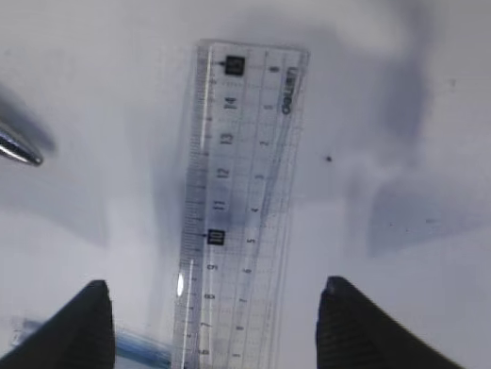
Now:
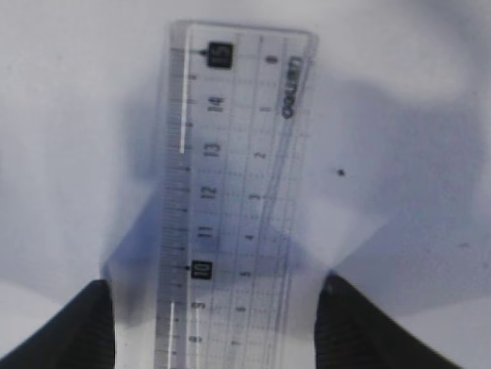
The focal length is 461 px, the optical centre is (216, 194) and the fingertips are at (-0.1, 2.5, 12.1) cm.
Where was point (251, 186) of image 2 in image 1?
[256, 168]
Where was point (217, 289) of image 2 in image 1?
[228, 253]
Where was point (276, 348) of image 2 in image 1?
[276, 304]
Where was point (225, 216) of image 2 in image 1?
[236, 192]
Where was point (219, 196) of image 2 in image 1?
[231, 176]
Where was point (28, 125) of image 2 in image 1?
[84, 118]
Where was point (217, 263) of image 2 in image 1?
[228, 232]
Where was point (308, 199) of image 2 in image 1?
[302, 179]
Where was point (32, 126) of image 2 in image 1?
[87, 120]
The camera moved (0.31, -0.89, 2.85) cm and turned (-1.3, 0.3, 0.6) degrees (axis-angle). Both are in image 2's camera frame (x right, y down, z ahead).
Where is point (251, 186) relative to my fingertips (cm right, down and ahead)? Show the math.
Match in image 1: (256, 168)
Lens distortion: small
Without the rotation = (256, 168) rotated by (1.3, -0.3, -0.6) degrees = (253, 157)
Parallax in y = 157 - 186 = -29 px
Pixels from centre = 157 - 194 = -37 px
Depth = (focal length * move down - pixels from centre * move ahead) / parallax = (461 * (-0.89) - (-37) * 2.85) / (-29) = (-410.29 - (-105.45)) / (-29) = -304.84 / (-29) = 10.5 cm
Right of the camera = (x - centre x) * depth / focal length = (251 - 216) * 10.5 / 461 = 0.8 cm
Down from the camera = (y - centre y) * depth / focal length = (186 - 194) * 10.5 / 461 = -0.2 cm
Offset = (right, down, depth) - fingertips = (0.8, -0.2, 10.5) - (-0.1, 2.5, 12.1) = (0.9, -2.7, -1.6) cm
Between the fingers? no
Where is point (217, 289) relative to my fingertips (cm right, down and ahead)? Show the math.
Match in image 1: (228, 253)
Lens distortion: small
Without the rotation = (228, 253) rotated by (1.3, -0.3, -0.6) degrees = (226, 242)
Parallax in y = 242 - 289 = -47 px
Pixels from centre = 242 - 194 = 48 px
Depth = (focal length * move down - pixels from centre * move ahead) / parallax = (461 * (-0.89) - 48 * 2.85) / (-47) = (-410.29 - 136.8) / (-47) = -547.09 / (-47) = 11.6 cm
Right of the camera = (x - centre x) * depth / focal length = (217 - 216) * 11.6 / 461 = 0.0 cm
Down from the camera = (y - centre y) * depth / focal length = (289 - 194) * 11.6 / 461 = 2.4 cm
Offset = (right, down, depth) - fingertips = (0.0, 2.4, 11.6) - (-0.1, 2.5, 12.1) = (0.1, -0.1, -0.5) cm
Between the fingers? yes
